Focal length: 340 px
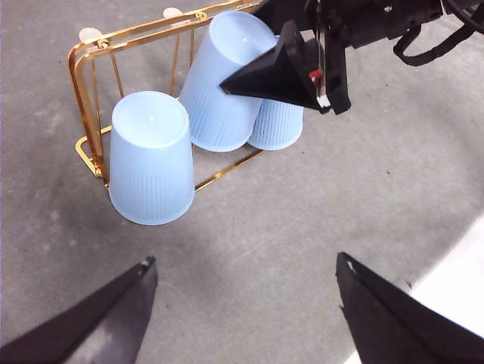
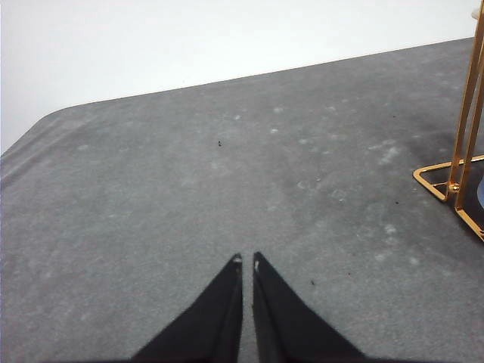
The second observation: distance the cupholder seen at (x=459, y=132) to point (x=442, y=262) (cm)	10.2
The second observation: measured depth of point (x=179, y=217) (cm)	35.0
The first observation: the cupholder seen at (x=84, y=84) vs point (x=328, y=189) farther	point (x=328, y=189)
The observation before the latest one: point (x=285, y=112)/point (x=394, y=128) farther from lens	point (x=394, y=128)
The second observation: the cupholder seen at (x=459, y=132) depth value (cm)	27.0
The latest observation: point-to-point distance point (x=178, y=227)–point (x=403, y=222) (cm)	20.6
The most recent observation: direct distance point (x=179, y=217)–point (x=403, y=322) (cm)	21.9
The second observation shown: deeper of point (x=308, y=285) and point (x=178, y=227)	point (x=178, y=227)
